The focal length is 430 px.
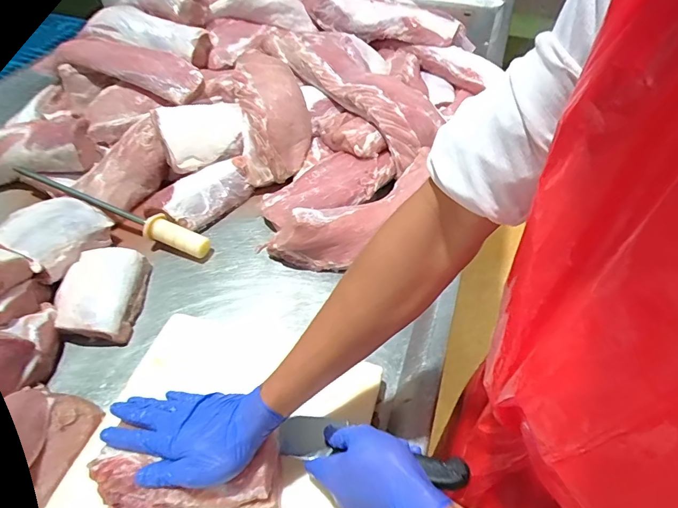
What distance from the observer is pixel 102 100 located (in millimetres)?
862

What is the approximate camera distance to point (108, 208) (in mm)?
731

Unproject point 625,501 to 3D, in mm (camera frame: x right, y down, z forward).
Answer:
(137, 118, 203)

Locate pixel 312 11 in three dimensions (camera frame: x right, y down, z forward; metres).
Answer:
(-0.061, -0.562, 0.984)

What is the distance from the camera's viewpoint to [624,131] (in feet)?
0.626

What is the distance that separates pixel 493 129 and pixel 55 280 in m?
0.648

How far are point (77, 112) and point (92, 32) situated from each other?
0.195m

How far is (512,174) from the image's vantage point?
279mm

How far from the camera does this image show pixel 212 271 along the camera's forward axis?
68.9 centimetres

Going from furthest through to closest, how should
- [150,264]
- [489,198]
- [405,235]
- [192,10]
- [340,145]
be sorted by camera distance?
[192,10], [340,145], [150,264], [405,235], [489,198]

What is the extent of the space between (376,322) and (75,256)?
512 mm

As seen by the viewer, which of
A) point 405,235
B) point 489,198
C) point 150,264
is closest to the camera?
point 489,198

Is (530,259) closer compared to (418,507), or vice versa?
(530,259)

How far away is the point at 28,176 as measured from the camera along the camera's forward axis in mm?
785

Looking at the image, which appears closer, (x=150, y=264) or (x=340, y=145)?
(x=150, y=264)

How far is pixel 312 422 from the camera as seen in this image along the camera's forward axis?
1.567ft

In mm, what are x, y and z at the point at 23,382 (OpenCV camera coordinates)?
(-399, 163, 538)

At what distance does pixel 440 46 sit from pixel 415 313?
0.795m

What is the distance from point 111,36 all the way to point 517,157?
97.1 cm

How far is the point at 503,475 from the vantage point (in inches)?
15.65

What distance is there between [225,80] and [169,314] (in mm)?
497

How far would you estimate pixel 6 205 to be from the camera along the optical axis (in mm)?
811
